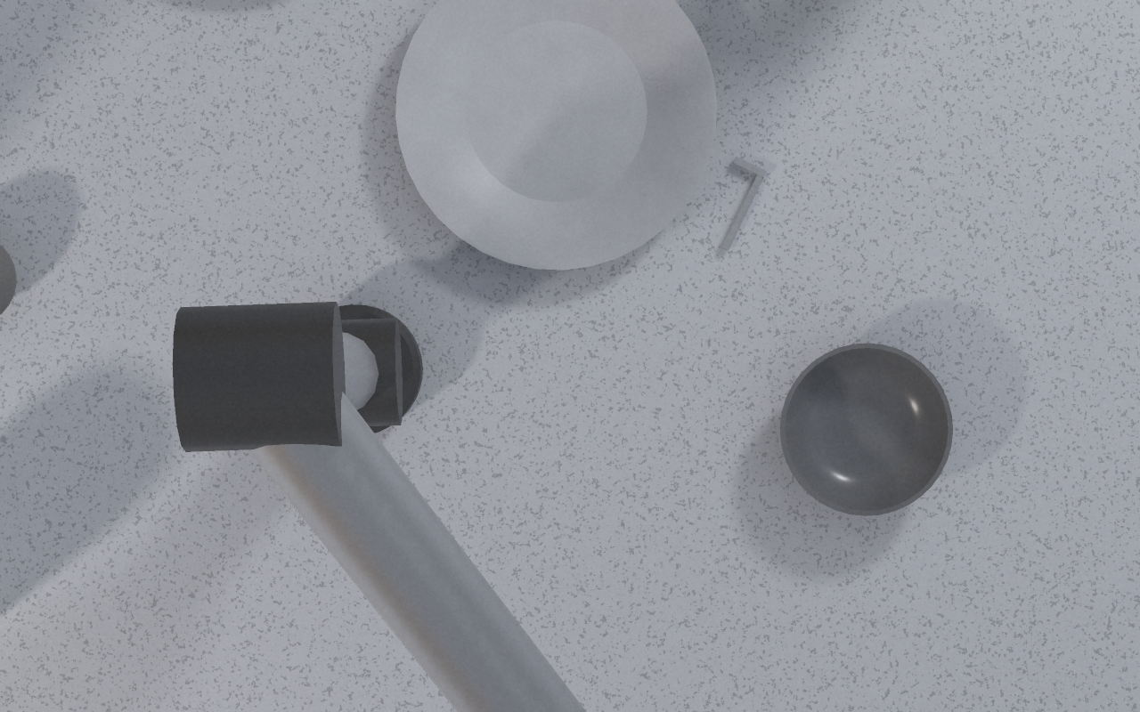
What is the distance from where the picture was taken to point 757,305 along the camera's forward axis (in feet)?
5.696

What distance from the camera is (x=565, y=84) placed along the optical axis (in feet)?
5.677

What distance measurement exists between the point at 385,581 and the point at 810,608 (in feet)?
1.857

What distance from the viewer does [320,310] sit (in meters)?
1.176

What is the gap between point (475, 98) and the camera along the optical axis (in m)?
1.730

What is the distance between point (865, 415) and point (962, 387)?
63 mm

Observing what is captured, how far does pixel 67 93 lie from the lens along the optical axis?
173.4 centimetres

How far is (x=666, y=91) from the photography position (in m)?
1.725

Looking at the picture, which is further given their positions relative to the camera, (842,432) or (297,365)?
(842,432)

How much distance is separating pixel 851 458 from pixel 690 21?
11.29 inches

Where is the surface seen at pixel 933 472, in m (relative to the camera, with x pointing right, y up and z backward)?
(0.222, -0.071, -1.710)

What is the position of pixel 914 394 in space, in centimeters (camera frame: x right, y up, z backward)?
(21.2, -2.4, -172.7)

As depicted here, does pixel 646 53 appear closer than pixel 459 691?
No

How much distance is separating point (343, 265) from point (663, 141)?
0.696 feet

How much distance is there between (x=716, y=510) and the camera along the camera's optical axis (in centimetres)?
173.8

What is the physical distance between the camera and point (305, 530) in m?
1.738

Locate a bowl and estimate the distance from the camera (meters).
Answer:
[866, 429], 1.733 meters
